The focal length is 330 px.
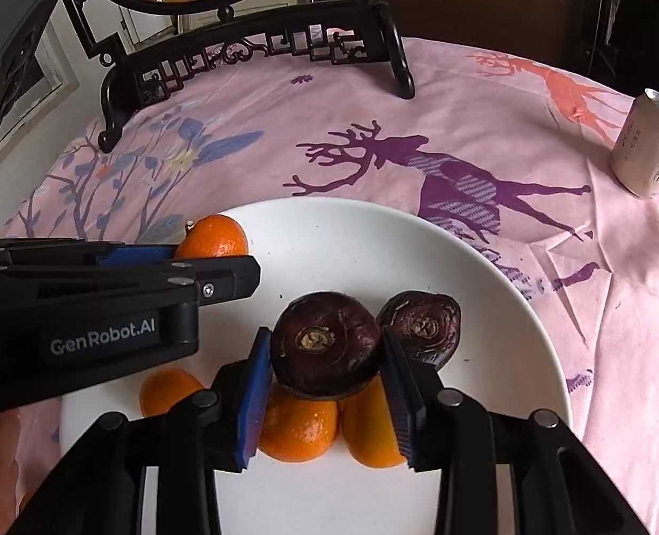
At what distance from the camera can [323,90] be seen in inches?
12.40

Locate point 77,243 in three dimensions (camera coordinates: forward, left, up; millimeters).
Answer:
(117, 113, 9)

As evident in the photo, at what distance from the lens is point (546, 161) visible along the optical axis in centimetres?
22.3

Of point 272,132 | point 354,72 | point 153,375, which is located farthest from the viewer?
point 354,72

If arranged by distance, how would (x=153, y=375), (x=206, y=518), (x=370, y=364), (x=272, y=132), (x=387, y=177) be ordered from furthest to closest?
(x=272, y=132) > (x=387, y=177) > (x=153, y=375) > (x=370, y=364) > (x=206, y=518)

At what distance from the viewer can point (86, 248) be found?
4.60 inches

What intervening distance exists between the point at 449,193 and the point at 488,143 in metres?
0.08

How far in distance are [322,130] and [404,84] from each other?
104 millimetres

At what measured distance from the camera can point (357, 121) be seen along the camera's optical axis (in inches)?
10.81

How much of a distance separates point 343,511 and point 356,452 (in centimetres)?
3.7

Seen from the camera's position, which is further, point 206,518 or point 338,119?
point 338,119

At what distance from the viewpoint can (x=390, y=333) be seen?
0.368 ft

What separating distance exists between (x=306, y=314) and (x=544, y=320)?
0.445 feet

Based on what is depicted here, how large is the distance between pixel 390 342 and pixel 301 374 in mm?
31

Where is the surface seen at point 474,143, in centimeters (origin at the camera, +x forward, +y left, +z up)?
(24.4, -12.3, 10.3)

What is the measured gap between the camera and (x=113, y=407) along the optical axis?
0.483 feet

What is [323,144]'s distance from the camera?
0.848ft

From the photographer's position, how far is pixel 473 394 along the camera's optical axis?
5.42 inches

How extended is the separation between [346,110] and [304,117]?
0.132 feet

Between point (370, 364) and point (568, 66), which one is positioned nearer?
point (370, 364)

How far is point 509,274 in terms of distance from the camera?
0.565 ft

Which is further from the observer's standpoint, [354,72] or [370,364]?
[354,72]

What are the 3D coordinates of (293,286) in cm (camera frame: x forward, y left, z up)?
(18.2, 2.0, -1.1)
